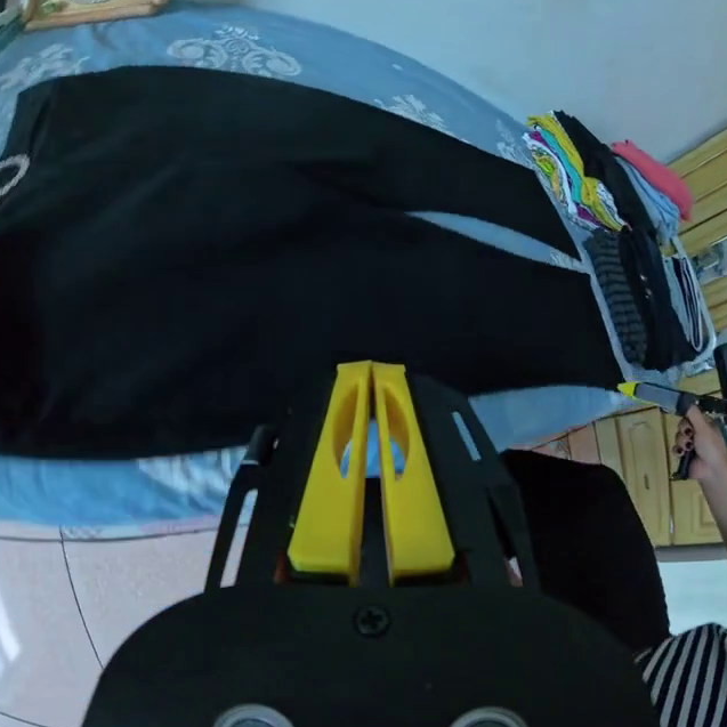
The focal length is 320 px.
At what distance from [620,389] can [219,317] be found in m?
0.790

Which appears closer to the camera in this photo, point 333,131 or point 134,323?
point 134,323

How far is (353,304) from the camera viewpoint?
33.5 cm

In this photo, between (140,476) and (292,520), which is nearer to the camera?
(292,520)

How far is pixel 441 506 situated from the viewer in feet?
0.231

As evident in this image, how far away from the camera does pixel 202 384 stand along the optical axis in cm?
24.4

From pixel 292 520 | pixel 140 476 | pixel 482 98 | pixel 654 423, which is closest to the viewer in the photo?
pixel 292 520

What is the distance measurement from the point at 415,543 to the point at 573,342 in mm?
622

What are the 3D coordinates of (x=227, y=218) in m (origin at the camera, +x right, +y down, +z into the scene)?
(-0.134, -0.143, 0.283)

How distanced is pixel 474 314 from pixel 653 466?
1.793 meters

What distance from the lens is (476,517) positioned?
6.7 centimetres

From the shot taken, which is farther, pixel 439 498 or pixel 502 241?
pixel 502 241

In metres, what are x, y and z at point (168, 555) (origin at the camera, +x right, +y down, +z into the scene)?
(-0.491, 0.470, 0.626)

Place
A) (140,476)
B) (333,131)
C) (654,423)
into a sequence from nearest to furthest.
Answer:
(140,476) → (333,131) → (654,423)

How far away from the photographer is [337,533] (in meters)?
0.065

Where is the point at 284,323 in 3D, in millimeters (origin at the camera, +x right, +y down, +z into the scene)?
(-73, -37, 293)

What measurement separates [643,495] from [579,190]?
5.556ft

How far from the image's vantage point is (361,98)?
501 millimetres

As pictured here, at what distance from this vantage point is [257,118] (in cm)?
36.3

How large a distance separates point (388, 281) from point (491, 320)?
17.0 cm

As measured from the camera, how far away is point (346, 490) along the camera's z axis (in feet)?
0.245

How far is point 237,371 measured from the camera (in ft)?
0.857

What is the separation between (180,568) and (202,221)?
801 mm
